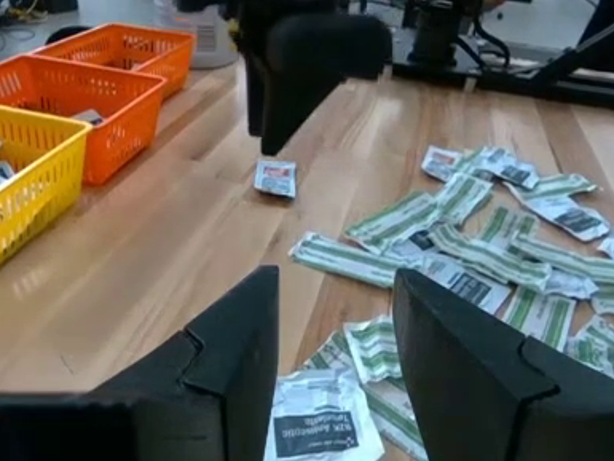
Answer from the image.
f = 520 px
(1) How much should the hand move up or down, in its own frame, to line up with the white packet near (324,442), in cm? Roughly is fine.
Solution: down 12 cm
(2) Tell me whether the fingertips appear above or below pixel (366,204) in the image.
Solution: below
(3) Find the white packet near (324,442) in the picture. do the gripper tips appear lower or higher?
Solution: higher
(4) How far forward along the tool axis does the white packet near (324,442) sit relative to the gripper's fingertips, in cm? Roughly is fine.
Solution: ~8 cm
